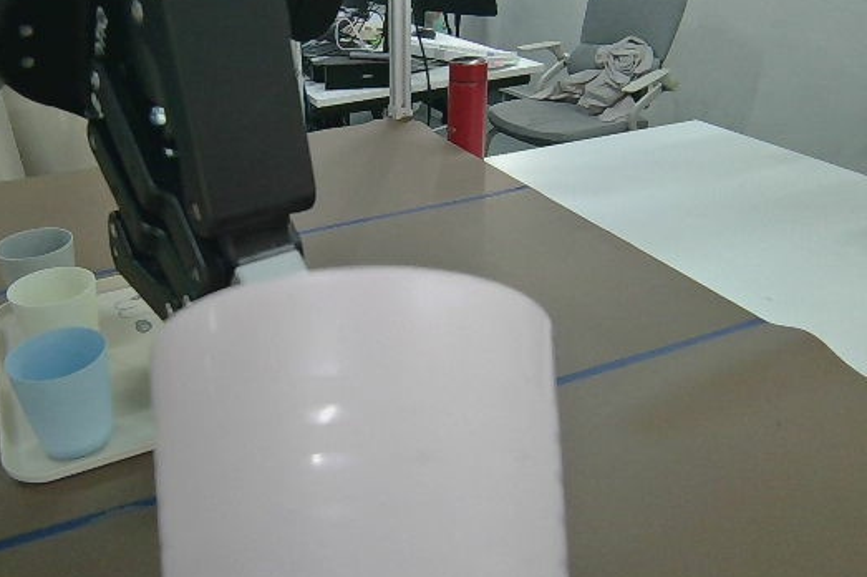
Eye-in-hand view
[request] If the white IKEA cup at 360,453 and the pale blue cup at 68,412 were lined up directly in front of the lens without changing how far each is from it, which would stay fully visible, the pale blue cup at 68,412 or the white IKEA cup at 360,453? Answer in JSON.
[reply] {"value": "the white IKEA cup"}
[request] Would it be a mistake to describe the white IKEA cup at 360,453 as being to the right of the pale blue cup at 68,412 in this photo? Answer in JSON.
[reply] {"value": "no"}
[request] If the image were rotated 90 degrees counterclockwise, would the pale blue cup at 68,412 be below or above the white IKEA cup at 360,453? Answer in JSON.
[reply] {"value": "below"}
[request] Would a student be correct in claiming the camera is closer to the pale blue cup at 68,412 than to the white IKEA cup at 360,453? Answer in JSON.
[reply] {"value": "no"}
